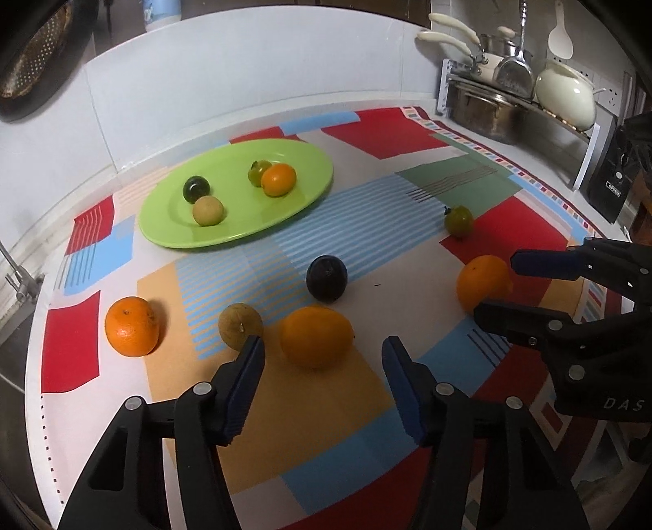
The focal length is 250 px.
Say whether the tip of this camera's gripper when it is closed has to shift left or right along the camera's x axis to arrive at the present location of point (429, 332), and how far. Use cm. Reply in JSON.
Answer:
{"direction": "right", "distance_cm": 6.5}

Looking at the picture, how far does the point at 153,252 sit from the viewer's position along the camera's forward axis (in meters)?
0.198

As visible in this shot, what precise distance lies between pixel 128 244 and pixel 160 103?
21.9 cm

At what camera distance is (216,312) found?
0.155m

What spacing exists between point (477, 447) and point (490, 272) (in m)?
0.101

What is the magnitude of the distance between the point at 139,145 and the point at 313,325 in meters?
0.380

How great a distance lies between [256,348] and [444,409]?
0.250 feet

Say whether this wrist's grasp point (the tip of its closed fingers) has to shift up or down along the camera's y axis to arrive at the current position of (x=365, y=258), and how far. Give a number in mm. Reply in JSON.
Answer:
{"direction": "up", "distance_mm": 48}

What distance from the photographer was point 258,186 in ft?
0.782

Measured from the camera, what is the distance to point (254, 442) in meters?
0.103

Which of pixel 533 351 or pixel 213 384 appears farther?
pixel 533 351

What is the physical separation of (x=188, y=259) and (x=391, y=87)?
53.0 cm

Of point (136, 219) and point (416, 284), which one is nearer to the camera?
point (416, 284)

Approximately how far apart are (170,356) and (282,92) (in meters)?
0.412

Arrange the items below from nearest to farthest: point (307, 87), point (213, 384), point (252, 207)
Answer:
point (213, 384)
point (252, 207)
point (307, 87)

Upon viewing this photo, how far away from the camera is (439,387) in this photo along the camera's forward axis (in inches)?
2.79

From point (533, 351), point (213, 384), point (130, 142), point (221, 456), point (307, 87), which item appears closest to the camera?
point (213, 384)

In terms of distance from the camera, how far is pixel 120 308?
11.7cm

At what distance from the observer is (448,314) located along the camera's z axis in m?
0.147

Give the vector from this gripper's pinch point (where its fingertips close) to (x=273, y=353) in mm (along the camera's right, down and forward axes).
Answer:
(-28, 9, 6)

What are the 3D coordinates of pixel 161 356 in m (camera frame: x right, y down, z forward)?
(-0.105, 0.052, 0.133)

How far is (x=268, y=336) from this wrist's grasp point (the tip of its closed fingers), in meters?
0.035

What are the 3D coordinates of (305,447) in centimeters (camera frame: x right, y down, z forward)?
(-0.9, 8.4, 10.2)

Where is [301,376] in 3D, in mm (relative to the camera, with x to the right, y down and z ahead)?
(-12, 54, 127)

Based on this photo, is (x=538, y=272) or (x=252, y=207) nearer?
(x=538, y=272)

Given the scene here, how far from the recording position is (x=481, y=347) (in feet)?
0.428

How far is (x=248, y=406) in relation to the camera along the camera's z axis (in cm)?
8.2
